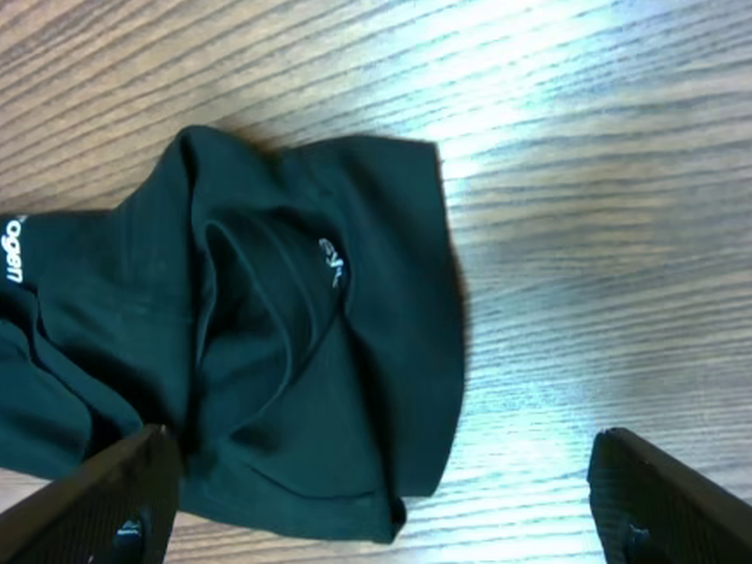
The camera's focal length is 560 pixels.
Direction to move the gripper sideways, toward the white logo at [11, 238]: left.
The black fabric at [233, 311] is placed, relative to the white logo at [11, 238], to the right in this shot.
